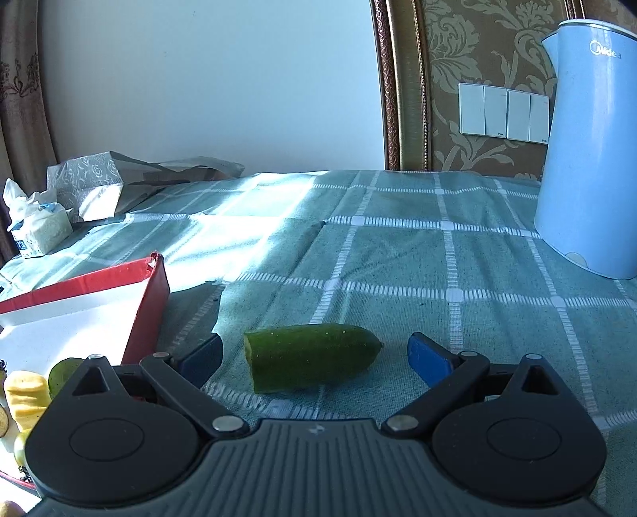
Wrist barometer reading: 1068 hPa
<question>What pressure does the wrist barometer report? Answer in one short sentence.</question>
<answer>The wrist barometer reports 1068 hPa.</answer>
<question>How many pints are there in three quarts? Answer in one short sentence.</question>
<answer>There are six pints in three quarts.</answer>
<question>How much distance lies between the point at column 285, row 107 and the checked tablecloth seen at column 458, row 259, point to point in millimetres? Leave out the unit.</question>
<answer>482</answer>
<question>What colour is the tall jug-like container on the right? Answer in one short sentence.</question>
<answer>It is light blue.</answer>
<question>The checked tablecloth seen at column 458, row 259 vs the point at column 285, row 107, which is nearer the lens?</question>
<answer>checked tablecloth seen at column 458, row 259</answer>
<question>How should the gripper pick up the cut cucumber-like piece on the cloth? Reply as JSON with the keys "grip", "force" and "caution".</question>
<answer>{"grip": "close the jaws across its narrow sides, near the middle", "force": "gentle but firm", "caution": "the skin may be slippery and the flesh can bruise if squeezed too hard"}</answer>
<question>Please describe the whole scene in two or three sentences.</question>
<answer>A cut piece of green vegetable lies on a cloth-covered table in front of a dark gripper. To the left are a shallow box with fruit-like items in it and a small packet with tissue sticking out, and a tall jug-like container stands on the right. Sunlight falls across the cloth, and a row of switches is on the patterned wall behind.</answer>
